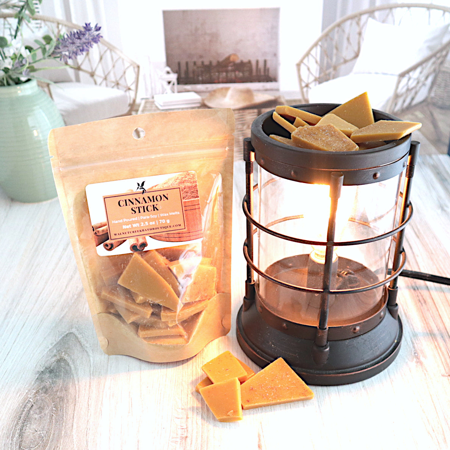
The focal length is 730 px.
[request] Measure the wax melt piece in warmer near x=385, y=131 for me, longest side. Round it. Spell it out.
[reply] Five centimetres
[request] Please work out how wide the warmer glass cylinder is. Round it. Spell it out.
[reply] Ten centimetres
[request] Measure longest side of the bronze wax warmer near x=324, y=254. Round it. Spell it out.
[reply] Twenty centimetres
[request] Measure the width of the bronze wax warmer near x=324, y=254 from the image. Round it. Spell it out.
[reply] Eleven centimetres
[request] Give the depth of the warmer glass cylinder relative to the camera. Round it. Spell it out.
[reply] Fifty-three centimetres
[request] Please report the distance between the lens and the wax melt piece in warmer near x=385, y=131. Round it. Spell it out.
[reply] Forty-six centimetres
